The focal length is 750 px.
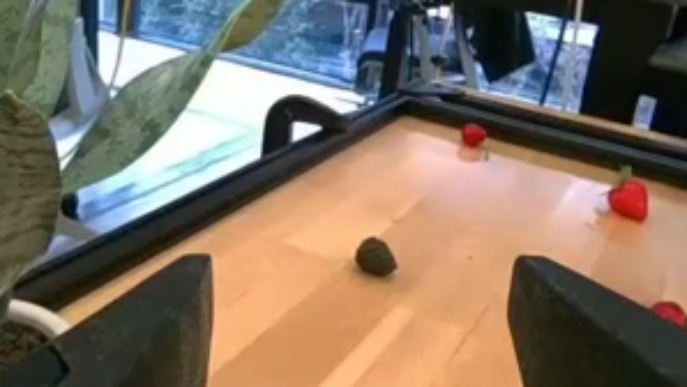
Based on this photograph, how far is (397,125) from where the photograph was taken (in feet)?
2.633

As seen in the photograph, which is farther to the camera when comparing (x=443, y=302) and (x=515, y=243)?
(x=515, y=243)

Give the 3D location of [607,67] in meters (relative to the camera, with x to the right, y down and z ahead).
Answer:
(0.381, -0.183, 1.095)

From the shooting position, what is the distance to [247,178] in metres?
0.587

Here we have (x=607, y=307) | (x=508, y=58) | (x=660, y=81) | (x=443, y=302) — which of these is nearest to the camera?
(x=607, y=307)

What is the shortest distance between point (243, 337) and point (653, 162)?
0.498m

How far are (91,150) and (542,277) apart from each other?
0.159 meters

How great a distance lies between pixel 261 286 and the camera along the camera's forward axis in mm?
470

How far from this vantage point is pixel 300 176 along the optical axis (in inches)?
25.19

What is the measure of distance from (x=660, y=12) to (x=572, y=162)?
40.7cm

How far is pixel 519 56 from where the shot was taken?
296.9 centimetres

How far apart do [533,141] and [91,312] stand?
1.720 ft

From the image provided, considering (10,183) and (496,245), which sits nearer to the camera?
(10,183)

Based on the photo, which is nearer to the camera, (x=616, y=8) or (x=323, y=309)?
(x=323, y=309)

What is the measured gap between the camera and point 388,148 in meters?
0.730

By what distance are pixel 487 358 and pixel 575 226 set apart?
223mm

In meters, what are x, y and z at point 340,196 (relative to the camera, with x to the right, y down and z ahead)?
(-0.004, 0.002, 0.610)

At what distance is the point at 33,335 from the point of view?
284 millimetres

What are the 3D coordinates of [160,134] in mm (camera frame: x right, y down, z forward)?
(-53, -17, 212)

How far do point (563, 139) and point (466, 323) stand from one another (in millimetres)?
380

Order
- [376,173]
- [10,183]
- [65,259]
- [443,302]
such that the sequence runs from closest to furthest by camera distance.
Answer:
[10,183]
[65,259]
[443,302]
[376,173]

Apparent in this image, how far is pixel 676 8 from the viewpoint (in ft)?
3.428

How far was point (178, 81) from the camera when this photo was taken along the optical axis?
0.212 meters
